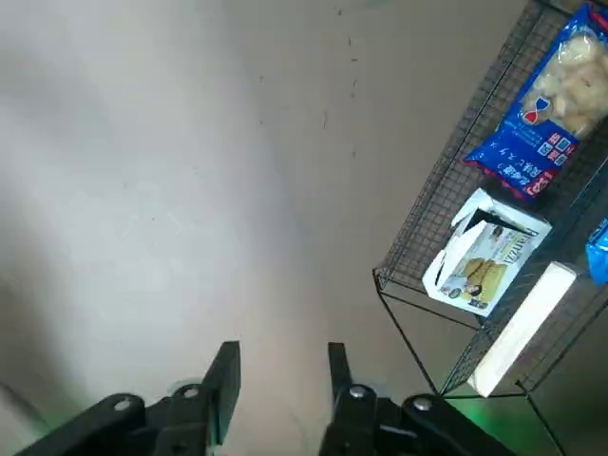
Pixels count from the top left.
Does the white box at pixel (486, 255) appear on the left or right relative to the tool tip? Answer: Right.
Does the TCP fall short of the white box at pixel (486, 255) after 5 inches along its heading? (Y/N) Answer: Y.
